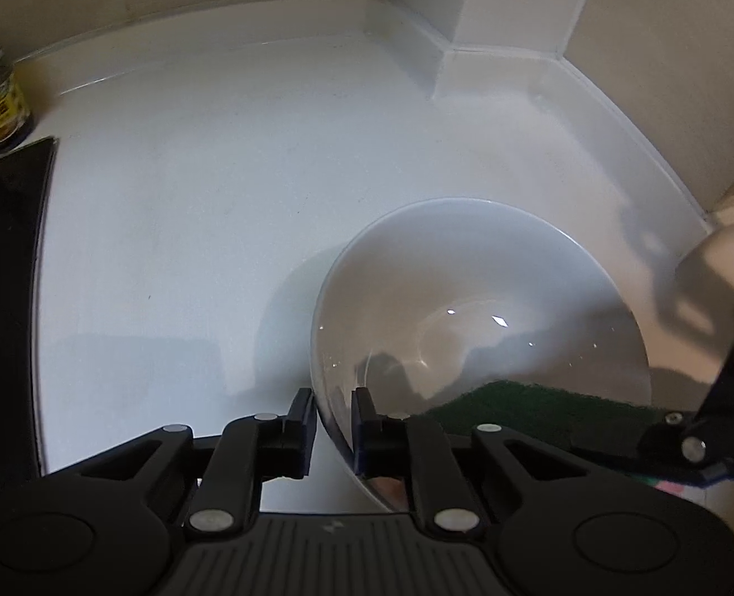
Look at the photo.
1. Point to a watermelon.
no watermelon in view
2. From the camera, how far is the surface at (86, 420)? Give it in centimetres.
16.5
3. Give a pixel on a white kitchen counter, and its distance along the optical axis in centimetres.
(224, 171), 25.6 centimetres
4. Give a pixel on the glossy white ceramic bowl, and its distance along the optical axis in centimetres.
(481, 294), 21.5 centimetres
